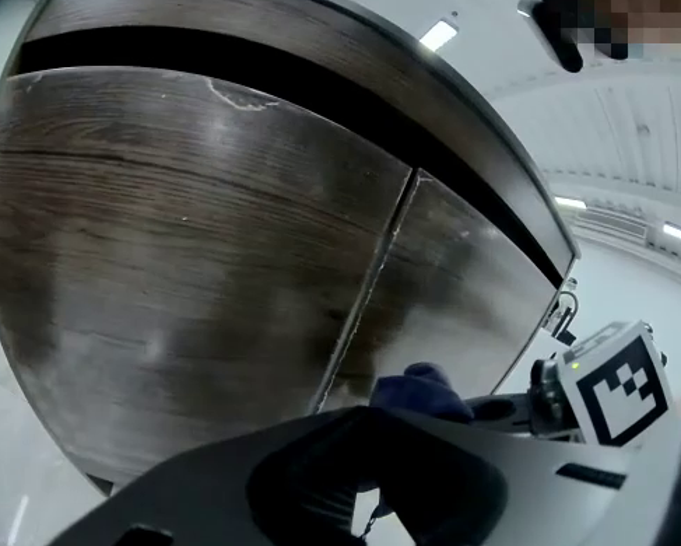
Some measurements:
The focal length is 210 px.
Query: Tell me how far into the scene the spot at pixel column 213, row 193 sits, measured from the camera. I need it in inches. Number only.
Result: 4.7
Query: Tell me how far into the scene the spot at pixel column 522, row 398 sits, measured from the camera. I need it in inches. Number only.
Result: 5.1
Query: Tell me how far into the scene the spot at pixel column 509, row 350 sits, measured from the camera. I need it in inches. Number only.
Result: 11.1
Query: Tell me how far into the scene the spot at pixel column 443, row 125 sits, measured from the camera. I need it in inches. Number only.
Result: 5.4
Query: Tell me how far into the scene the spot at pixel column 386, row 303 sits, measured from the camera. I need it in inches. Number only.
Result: 7.1
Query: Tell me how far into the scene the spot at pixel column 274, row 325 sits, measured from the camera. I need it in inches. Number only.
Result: 6.2
